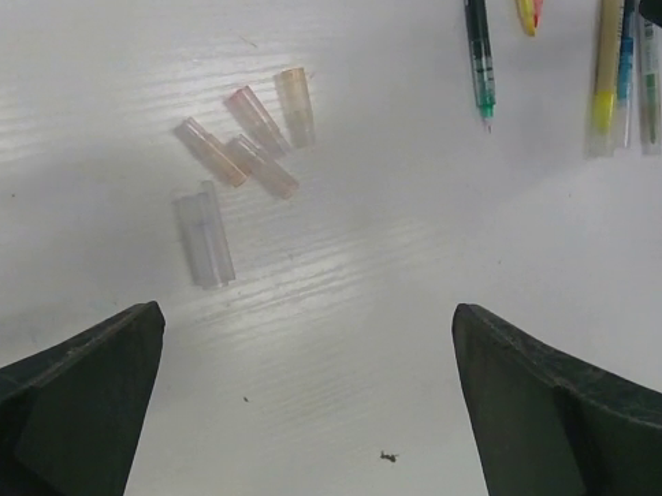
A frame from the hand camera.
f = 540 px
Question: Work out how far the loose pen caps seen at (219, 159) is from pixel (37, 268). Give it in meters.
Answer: Approx. 0.081 meters

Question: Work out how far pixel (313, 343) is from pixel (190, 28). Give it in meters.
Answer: Approx. 0.147 meters

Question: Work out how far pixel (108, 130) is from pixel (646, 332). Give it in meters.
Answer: Approx. 0.375 meters

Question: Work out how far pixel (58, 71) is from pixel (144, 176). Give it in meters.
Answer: Approx. 0.047 meters

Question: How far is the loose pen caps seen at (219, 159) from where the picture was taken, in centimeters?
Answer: Approx. 22.2 centimeters

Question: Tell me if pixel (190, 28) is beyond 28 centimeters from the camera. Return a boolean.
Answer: False

